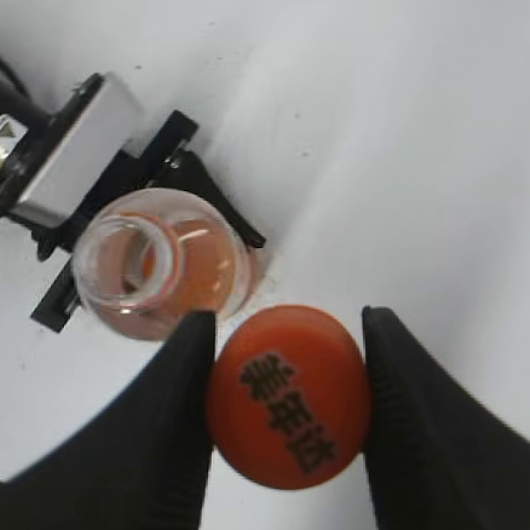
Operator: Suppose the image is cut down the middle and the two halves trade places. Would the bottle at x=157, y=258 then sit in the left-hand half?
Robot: no
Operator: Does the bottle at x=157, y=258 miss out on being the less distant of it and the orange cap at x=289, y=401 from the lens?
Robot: yes
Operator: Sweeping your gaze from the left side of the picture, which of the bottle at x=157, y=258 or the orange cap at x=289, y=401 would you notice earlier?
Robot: the bottle
